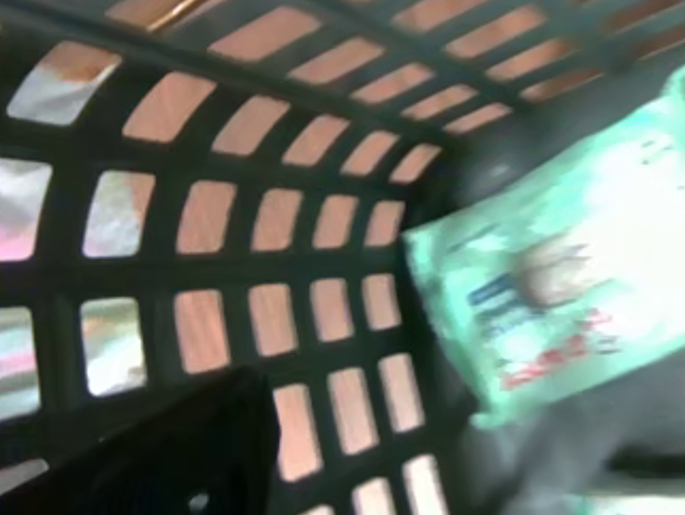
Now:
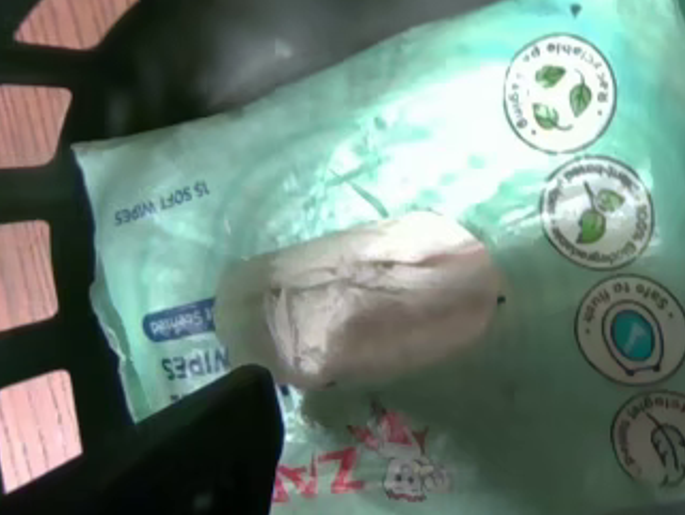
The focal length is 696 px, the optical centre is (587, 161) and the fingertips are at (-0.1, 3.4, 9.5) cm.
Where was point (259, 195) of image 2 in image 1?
[524, 222]
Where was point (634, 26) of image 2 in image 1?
[676, 120]
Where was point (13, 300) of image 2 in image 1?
[384, 313]
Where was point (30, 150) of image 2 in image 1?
[386, 235]
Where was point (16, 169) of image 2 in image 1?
[381, 245]
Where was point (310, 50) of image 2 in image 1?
[518, 165]
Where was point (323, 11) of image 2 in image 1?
[524, 145]
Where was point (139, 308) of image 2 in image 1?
[465, 291]
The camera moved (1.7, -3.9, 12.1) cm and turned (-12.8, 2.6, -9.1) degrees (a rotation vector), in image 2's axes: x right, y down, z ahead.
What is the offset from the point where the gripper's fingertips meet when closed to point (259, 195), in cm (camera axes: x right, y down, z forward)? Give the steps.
Same point in image 1: (524, 222)
Lens distortion: small
Corrected for the turn = (524, 222) rotated by (12.8, -2.6, 9.1) degrees = (495, 53)
Shift in x = 495 - 259 = 236 px
Pixels from centre = 495 - 587 = -92 px
Depth = (focal length × move right - pixels from centre × move ahead) / shift = (696 × 1.7 - (-92) × 12.1) / 236 = (1183.2 - (-1113.2)) / 236 = 2296.4 / 236 = 9.7 cm
Right of the camera = (x - centre x) × depth / focal length = (259 - 587) × 9.7 / 696 = -4.6 cm
Down from the camera = (y - centre y) × depth / focal length = (195 - 161) × 9.7 / 696 = 0.5 cm
Offset = (right, down, depth) - fingertips = (-4.6, 0.5, 9.7) - (-0.1, 3.4, 9.5) = (-4.5, -2.9, 0.2) cm
Would closing now pinch that exact spot? no
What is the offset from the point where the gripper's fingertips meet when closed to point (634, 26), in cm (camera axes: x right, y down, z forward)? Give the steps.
Same point in image 1: (676, 120)
Lens distortion: small
Corrected for the turn = (676, 120) rotated by (12.8, -2.6, 9.1) degrees = (665, -27)
Shift in y = -27 - 26 = -53 px
Pixels from centre = -27 - 161 = -188 px
Depth = (focal length × move down - pixels from centre × move ahead) / shift = (696 × (-3.9) - (-188) × 12.1) / (-53) = (-2714.4 - (-2274.8)) / (-53) = -439.6 / (-53) = 8.3 cm
Right of the camera = (x - centre x) × depth / focal length = (634 - 587) × 8.3 / 696 = 0.6 cm
Down from the camera = (y - centre y) × depth / focal length = (26 - 161) × 8.3 / 696 = -1.6 cm
Offset = (right, down, depth) - fingertips = (0.6, -1.6, 8.3) - (-0.1, 3.4, 9.5) = (0.7, -5.0, -1.2) cm
Would closing now pinch that exact spot? no
